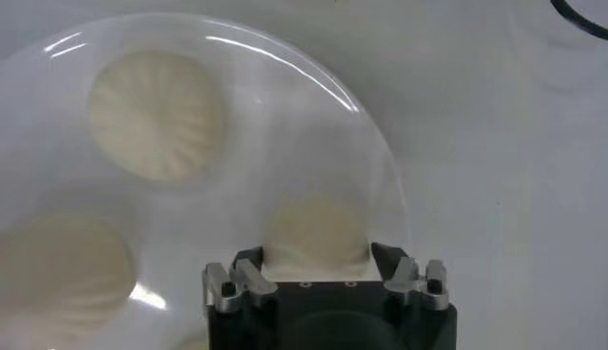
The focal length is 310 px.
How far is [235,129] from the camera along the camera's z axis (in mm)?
223

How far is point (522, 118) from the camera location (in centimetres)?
28.9

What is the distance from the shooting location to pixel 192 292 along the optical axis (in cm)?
22.3

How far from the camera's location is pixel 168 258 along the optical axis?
0.720ft

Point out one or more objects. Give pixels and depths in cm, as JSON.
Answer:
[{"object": "plate", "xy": [286, 143], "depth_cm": 23.0}]

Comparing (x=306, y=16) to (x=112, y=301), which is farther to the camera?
(x=306, y=16)

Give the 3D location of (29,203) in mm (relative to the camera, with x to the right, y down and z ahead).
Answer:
(-192, 16, 215)

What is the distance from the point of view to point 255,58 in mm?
211

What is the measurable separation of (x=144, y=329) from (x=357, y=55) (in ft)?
0.85

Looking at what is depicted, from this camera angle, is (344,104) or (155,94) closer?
(155,94)

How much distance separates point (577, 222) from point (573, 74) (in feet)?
0.47

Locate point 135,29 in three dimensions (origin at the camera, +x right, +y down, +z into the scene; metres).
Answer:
(-0.106, -0.094, 0.192)

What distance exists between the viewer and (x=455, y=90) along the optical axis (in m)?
0.27

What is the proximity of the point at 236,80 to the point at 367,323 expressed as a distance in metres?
0.17

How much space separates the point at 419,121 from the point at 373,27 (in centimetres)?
8.6

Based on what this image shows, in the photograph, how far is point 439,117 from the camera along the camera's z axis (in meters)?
0.27

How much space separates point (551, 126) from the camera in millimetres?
296

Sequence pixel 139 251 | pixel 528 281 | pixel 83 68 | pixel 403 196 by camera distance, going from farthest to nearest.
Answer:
pixel 528 281 → pixel 403 196 → pixel 139 251 → pixel 83 68
